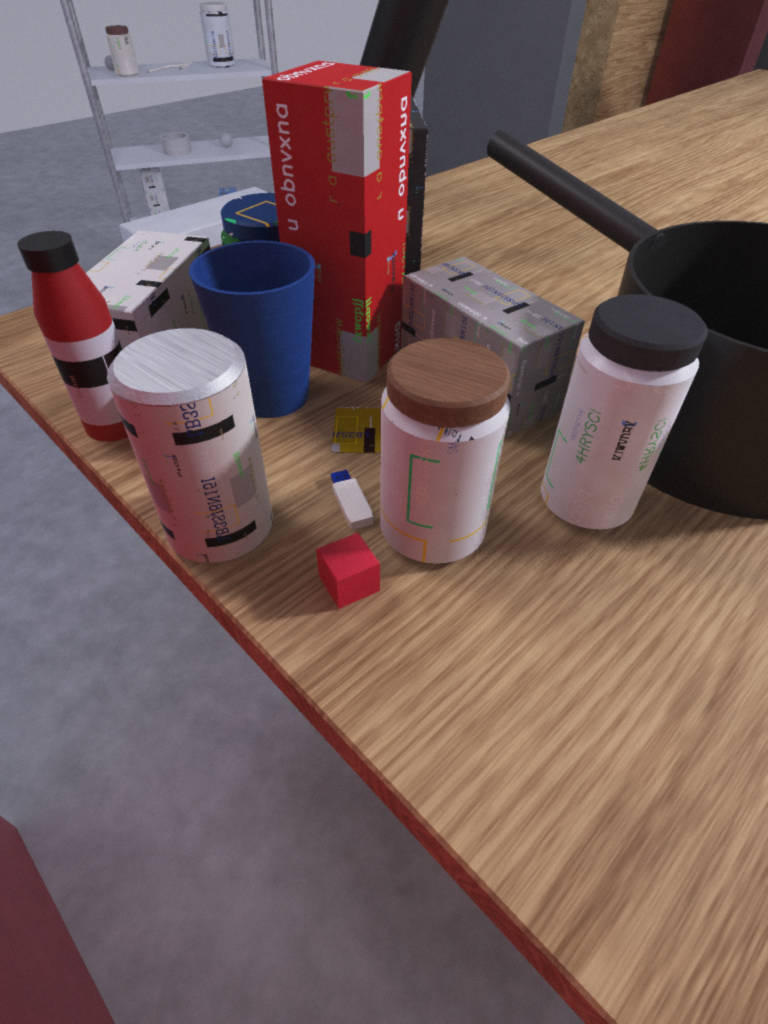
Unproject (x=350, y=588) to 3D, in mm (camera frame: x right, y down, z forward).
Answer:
(-18, 42, 329)

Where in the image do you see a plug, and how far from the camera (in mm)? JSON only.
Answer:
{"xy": [351, 500], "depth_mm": 387}

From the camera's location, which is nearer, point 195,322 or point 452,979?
point 195,322

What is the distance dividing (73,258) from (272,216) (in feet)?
0.555

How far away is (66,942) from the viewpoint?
2.788 feet

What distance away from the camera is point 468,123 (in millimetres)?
1893

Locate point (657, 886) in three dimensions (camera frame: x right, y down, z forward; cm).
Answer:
(11.2, 15.3, 24.5)

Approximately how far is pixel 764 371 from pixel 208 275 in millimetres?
355

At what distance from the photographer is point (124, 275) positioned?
0.466m

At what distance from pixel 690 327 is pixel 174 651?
45.43 inches

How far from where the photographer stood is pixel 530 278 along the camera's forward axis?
0.631m

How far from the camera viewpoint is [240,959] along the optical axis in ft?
2.857

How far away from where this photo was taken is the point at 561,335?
40.8 centimetres

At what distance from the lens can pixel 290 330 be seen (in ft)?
1.337

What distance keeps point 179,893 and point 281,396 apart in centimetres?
86.5

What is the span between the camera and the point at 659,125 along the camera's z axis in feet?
3.473

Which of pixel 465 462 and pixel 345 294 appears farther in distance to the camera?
pixel 345 294

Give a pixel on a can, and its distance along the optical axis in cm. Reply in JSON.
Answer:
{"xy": [195, 440], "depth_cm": 29.0}

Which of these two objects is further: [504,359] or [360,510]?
[504,359]
